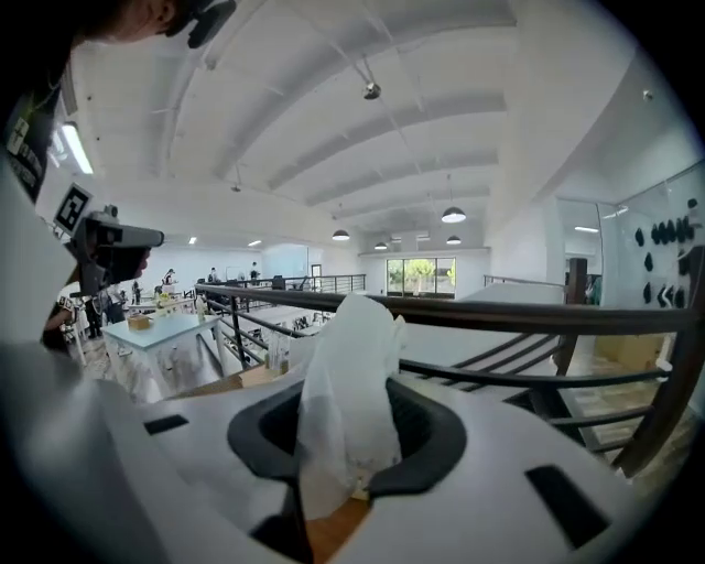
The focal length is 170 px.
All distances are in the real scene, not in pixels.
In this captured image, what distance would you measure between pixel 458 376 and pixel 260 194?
216.01 inches

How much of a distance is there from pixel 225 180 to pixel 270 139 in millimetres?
1628

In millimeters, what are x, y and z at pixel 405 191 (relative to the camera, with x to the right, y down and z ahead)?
(1567, -2775, 4377)

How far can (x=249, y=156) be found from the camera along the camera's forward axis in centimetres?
265.2

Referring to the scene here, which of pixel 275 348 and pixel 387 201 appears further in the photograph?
pixel 387 201

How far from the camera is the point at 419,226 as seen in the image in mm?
6174

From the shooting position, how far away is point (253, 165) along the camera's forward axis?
9.828ft

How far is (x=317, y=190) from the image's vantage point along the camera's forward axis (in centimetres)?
448.9

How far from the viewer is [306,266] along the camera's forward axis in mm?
5711

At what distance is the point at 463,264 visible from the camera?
5600 mm

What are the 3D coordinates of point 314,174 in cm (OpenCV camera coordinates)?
(-96.0, -280.3, 368.9)

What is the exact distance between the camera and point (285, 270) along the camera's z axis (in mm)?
5915

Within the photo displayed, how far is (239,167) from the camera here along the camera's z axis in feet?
9.424

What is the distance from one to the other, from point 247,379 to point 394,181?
15.485ft

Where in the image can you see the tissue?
(350, 376)

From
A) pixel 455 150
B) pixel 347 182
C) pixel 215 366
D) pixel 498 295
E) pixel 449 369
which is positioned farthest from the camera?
pixel 347 182

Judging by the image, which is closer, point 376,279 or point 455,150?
point 455,150

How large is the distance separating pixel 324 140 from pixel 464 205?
4571mm
